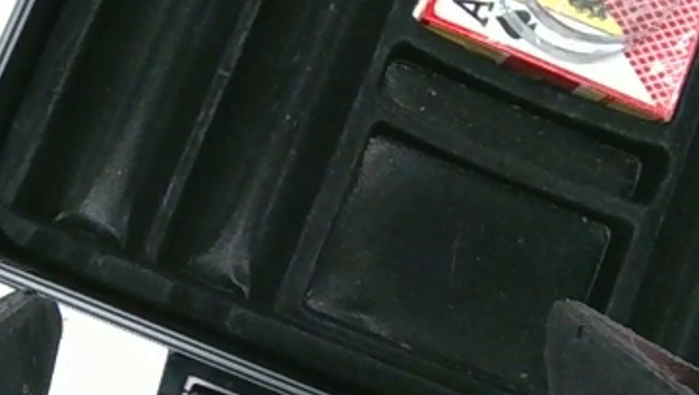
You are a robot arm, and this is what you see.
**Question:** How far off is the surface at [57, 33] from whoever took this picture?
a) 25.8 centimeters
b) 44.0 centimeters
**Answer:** a

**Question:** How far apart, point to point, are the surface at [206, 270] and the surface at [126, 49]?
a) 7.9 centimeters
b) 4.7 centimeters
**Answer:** a

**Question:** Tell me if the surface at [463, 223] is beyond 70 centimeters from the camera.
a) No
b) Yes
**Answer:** a

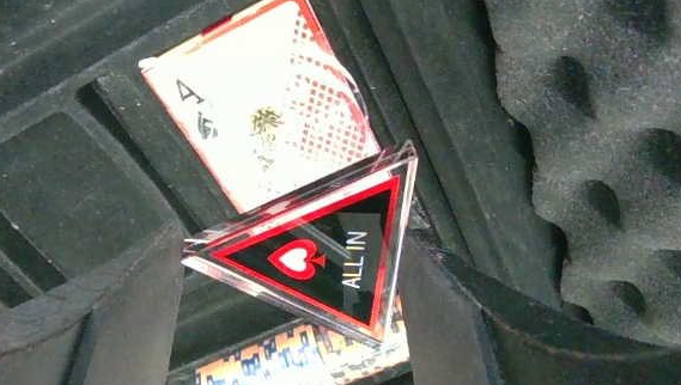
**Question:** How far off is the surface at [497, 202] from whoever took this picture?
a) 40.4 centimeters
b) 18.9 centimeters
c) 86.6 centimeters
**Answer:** b

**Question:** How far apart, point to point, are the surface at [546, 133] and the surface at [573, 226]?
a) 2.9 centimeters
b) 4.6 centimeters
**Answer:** b

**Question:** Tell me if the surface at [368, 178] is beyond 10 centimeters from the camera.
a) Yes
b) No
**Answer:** a

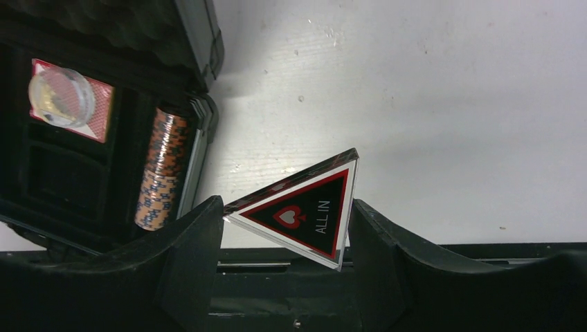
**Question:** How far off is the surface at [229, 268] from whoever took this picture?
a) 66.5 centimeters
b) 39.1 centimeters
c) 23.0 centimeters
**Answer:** b

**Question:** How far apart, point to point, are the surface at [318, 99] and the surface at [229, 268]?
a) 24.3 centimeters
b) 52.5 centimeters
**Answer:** a

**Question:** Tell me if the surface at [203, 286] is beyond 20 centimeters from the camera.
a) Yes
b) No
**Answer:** b

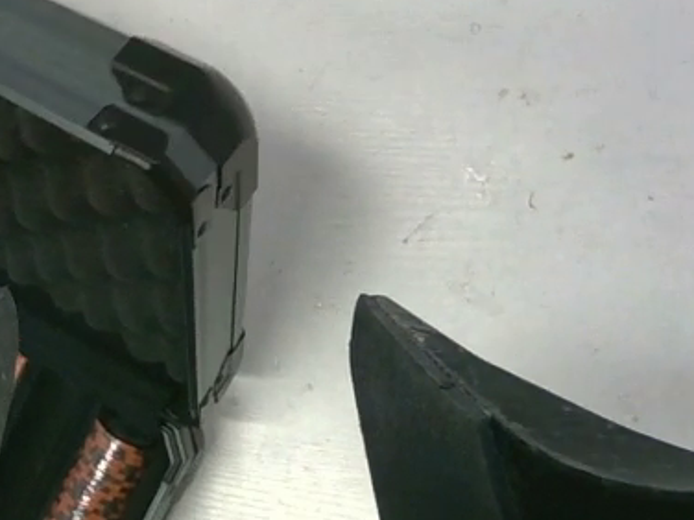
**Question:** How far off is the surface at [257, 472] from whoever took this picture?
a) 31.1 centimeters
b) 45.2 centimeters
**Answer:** b

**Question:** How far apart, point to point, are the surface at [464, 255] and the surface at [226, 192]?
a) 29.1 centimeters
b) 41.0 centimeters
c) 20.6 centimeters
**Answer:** c

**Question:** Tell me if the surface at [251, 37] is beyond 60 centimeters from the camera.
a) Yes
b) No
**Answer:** b

